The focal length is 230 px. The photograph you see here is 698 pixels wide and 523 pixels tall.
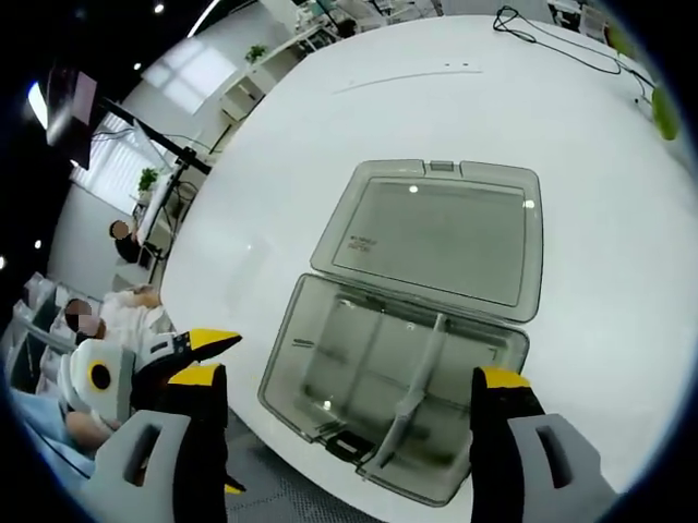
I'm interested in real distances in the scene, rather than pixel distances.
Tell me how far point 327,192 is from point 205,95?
4.98m

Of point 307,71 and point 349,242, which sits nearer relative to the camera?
point 349,242

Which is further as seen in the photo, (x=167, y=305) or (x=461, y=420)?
(x=167, y=305)

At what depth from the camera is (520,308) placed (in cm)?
10.1

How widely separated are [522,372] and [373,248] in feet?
0.47

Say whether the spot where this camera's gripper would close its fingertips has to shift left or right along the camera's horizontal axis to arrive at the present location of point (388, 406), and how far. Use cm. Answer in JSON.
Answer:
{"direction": "right", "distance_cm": 2.5}

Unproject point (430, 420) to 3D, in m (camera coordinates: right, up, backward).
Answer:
(0.056, -0.108, -0.129)

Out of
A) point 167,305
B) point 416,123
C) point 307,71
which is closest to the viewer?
point 416,123

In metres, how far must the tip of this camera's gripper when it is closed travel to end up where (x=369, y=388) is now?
0.05

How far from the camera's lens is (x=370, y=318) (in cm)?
18.1

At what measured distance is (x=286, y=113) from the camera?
44.6cm

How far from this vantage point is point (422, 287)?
0.457 ft

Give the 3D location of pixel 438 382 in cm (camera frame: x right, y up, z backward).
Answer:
(6.2, -8.1, -13.7)

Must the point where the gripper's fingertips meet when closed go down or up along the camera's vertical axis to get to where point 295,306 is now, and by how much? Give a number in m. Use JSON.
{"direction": "up", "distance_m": 0.032}

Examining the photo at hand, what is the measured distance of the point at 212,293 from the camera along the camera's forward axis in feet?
1.05

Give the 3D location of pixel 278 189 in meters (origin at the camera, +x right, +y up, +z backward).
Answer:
(-0.106, 0.116, -0.319)

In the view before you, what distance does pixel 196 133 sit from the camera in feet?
10.18

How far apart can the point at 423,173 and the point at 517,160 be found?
10.0cm

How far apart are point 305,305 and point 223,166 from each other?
0.58 metres

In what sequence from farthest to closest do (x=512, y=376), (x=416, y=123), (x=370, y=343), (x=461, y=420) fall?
(x=416, y=123)
(x=370, y=343)
(x=461, y=420)
(x=512, y=376)

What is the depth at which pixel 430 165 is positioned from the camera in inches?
6.63

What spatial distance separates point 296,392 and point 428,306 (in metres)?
0.15

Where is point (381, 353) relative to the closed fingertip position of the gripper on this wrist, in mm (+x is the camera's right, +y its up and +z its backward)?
(20, -4, -41)

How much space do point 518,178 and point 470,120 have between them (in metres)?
0.12

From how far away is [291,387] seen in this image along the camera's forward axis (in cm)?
17.9

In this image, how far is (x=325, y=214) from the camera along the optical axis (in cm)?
24.8

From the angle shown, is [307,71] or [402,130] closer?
[402,130]
